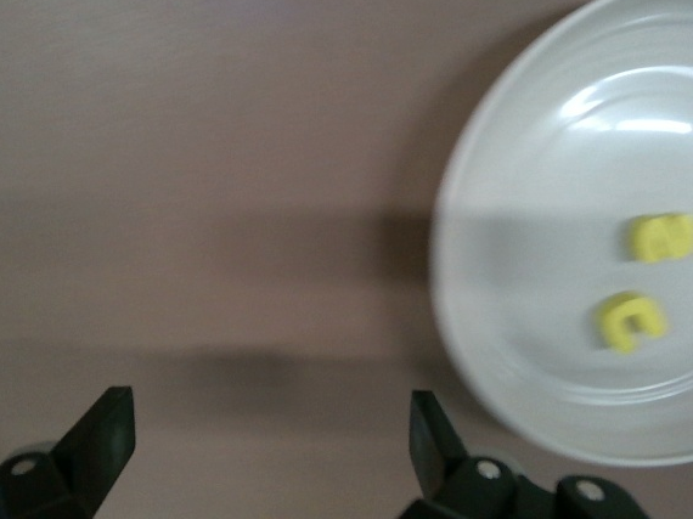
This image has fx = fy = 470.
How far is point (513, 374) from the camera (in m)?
0.207
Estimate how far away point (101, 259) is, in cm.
20.4
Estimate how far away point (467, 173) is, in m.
0.182
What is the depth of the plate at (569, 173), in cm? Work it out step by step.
True size ≈ 17.6 cm
Edge pixels: (562, 21), (562, 452)
Size in pixels = 452 - 21 = 431 px
Distance from the camera = focal length · true size / size in pixels = 470 · 17.6 / 431 = 19.2 cm
